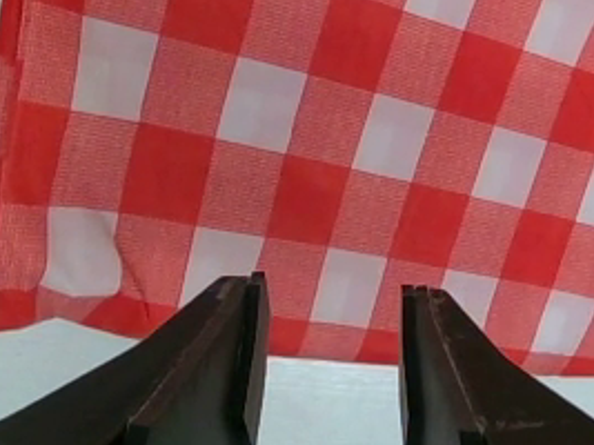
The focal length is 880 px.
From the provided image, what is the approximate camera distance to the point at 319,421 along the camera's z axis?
394 mm

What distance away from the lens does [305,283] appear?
1.156 feet

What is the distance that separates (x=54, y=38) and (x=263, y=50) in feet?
0.24

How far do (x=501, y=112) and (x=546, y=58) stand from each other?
0.03 metres

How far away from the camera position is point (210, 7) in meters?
0.31

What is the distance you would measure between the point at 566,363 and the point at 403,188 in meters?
0.13

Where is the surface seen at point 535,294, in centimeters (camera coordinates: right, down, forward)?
(10.9, 3.3, 39.3)

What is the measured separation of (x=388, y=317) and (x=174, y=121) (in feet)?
0.41

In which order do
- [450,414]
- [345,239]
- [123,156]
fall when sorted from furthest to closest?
[345,239] > [123,156] > [450,414]

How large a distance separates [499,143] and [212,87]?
0.12 meters

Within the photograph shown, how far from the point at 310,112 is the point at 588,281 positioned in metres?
0.16

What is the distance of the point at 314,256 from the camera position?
13.81 inches

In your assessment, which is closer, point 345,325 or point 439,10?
point 439,10

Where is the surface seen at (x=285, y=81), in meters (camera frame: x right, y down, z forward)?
(-0.004, -0.052, 0.325)

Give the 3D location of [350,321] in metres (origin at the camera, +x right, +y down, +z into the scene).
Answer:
(0.023, 0.041, 0.365)

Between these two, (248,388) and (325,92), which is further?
(325,92)

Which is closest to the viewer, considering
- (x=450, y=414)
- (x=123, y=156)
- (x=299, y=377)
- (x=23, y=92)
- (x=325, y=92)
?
(x=450, y=414)

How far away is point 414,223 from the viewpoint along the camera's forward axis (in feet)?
1.19

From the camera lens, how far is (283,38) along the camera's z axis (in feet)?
1.04

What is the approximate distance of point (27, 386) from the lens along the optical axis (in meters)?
0.34

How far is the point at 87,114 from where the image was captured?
0.977ft

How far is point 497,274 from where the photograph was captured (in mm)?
383

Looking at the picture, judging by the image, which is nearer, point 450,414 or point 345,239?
point 450,414
